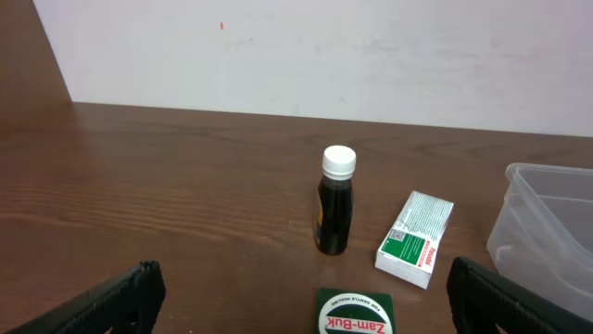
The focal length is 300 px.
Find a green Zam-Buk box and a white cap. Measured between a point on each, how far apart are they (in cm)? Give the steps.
Green Zam-Buk box: at (355, 312), depth ≈ 23.5 cm
White cap: at (338, 154), depth ≈ 26.9 cm
Difference in the image plane ≈ 12.5 cm
Depth difference = 26.9 − 23.5 = 3.4 cm
Total distance = √(difference in the image plane² + depth difference²) = √(12.5² + 3.4²) = 13.0 cm
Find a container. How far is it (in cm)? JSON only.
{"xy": [540, 241], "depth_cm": 25.8}
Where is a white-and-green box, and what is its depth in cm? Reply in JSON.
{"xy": [406, 253], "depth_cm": 28.4}
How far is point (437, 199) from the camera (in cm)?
35.2
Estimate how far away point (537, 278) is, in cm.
26.2
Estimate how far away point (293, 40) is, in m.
0.540
